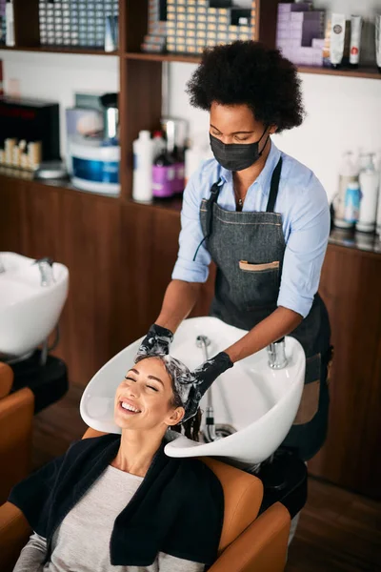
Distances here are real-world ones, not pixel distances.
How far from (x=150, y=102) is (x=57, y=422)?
4.40 feet

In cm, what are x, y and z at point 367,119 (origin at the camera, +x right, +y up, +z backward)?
(59, 55, -240)

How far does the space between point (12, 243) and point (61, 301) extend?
1.17 metres

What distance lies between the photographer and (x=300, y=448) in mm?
1958

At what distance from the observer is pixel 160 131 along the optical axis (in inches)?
112

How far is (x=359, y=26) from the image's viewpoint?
219 centimetres

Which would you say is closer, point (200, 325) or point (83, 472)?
point (83, 472)

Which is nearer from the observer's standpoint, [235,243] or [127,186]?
[235,243]

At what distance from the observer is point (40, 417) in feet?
9.82

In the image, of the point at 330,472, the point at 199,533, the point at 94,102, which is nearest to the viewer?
the point at 199,533

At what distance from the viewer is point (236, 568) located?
4.66 feet

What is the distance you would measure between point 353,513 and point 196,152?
140 centimetres

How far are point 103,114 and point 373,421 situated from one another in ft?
5.32

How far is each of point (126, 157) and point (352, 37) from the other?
95cm

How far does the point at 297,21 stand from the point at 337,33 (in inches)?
6.0

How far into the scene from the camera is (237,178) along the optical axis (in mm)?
1836

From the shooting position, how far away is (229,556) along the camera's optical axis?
1.45 meters

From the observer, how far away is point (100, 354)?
10.3ft

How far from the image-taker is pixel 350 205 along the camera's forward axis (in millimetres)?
2389

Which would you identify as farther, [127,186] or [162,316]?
[127,186]

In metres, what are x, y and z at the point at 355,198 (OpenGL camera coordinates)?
(0.55, 0.29, -2.38)

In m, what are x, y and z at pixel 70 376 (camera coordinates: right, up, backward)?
(-0.55, -0.41, -3.29)

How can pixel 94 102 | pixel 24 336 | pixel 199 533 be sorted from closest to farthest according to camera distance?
pixel 199 533 → pixel 24 336 → pixel 94 102
